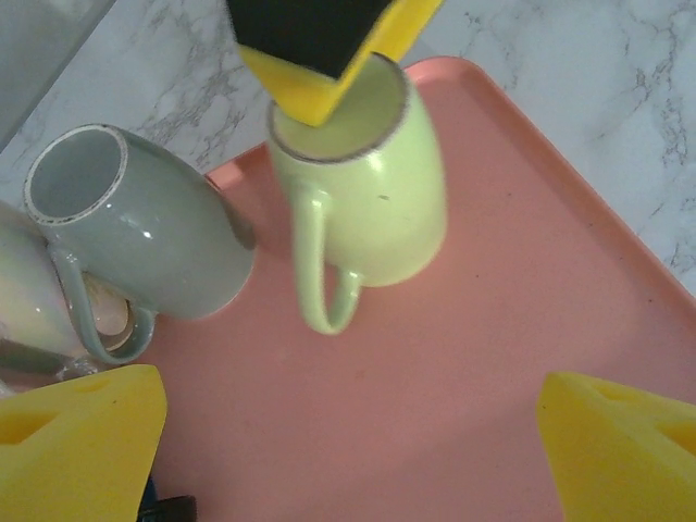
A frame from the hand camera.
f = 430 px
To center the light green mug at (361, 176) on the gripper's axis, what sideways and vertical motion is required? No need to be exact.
The move is 0cm to the right and 2cm up.
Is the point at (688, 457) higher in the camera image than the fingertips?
No.
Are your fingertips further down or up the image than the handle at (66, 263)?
In the image, the fingertips appear further down.
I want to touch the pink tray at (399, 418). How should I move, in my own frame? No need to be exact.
It's 2cm to the right, 10cm down and 8cm forward.
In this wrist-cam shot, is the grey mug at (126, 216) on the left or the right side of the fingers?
Left.
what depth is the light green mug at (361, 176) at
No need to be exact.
Its depth is about 16cm.
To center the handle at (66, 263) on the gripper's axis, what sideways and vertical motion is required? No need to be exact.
The in-plane displacement from the gripper axis to the handle at (66, 263) amounts to 13cm to the left and 2cm down.
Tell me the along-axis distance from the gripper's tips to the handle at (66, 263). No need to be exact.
Roughly 9cm.
